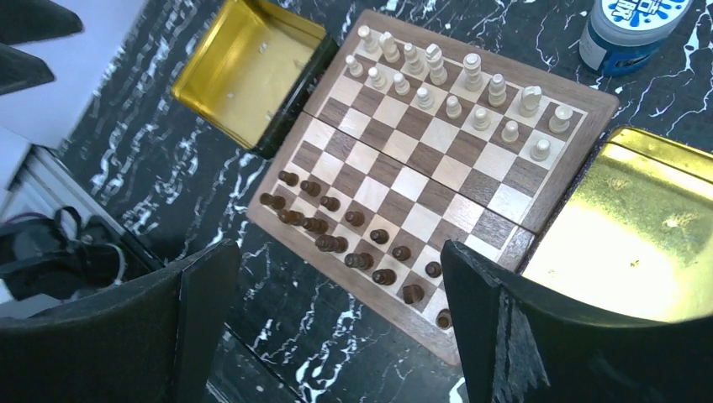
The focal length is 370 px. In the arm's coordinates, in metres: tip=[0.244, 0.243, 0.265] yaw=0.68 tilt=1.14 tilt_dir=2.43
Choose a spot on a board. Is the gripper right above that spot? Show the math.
Board: at (441, 184)
Going straight down, the gripper lands at: (431, 270)
Gap right in the image ≈ 0.015 m
Gap up in the image ≈ 0.085 m
Image right, in the arm's axes = (cos(yaw), sin(yaw)) = (cos(0.68), sin(0.68)) = (0.778, 0.629)
Image up, in the arm's axes = (-sin(yaw), cos(yaw)) = (-0.629, 0.778)
Move = gap right * image right + gap up * image up = 0.015 * (0.778, 0.629) + 0.085 * (-0.629, 0.778) = (-0.042, 0.076) m
Target = tip + move = (0.244, 0.243) + (-0.042, 0.076) = (0.202, 0.319) m
Distance to move = sqrt((-0.042)^2 + 0.076^2) = 0.087 m
Lined up (within 0.02 m)? 0.087 >= 0.02, so no
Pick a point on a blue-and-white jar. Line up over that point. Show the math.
Blue-and-white jar: at (630, 27)
Going straight down, the gripper lands at: (431, 270)
Gap right in the image ≈ 0.177 m
Gap up in the image ≈ 0.184 m
Image right, in the arm's axes = (cos(yaw), sin(yaw)) = (cos(0.68), sin(0.68)) = (0.778, 0.629)
Image up, in the arm's axes = (-sin(yaw), cos(yaw)) = (-0.629, 0.778)
Move = gap right * image right + gap up * image up = 0.177 * (0.778, 0.629) + 0.184 * (-0.629, 0.778) = (0.022, 0.254) m
Target = tip + move = (0.244, 0.243) + (0.022, 0.254) = (0.266, 0.497) m
Distance to move = sqrt(0.022^2 + 0.254^2) = 0.255 m
Lined up to begin with (within 0.02 m)? 0.255 >= 0.02, so no
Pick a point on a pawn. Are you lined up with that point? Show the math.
Pawn: at (355, 66)
Going straight down, the gripper lands at: (431, 270)
Gap right in the image ≈ -0.067 m
Gap up in the image ≈ 0.223 m
Image right, in the arm's axes = (cos(yaw), sin(yaw)) = (cos(0.68), sin(0.68)) = (0.778, 0.629)
Image up, in the arm's axes = (-sin(yaw), cos(yaw)) = (-0.629, 0.778)
Move = gap right * image right + gap up * image up = -0.067 * (0.778, 0.629) + 0.223 * (-0.629, 0.778) = (-0.192, 0.131) m
Target = tip + move = (0.244, 0.243) + (-0.192, 0.131) = (0.052, 0.374) m
Distance to move = sqrt((-0.192)^2 + 0.131^2) = 0.232 m
Lined up (within 0.02 m)? 0.232 >= 0.02, so no
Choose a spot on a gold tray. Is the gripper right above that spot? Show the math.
Gold tray: at (622, 256)
Going straight down, the gripper lands at: (431, 270)
Gap right in the image ≈ 0.163 m
Gap up in the image ≈ 0.008 m
Image right, in the arm's axes = (cos(yaw), sin(yaw)) = (cos(0.68), sin(0.68)) = (0.778, 0.629)
Image up, in the arm's axes = (-sin(yaw), cos(yaw)) = (-0.629, 0.778)
Move = gap right * image right + gap up * image up = 0.163 * (0.778, 0.629) + 0.008 * (-0.629, 0.778) = (0.122, 0.109) m
Target = tip + move = (0.244, 0.243) + (0.122, 0.109) = (0.366, 0.352) m
Distance to move = sqrt(0.122^2 + 0.109^2) = 0.164 m
Lined up (within 0.02 m)? 0.164 >= 0.02, so no
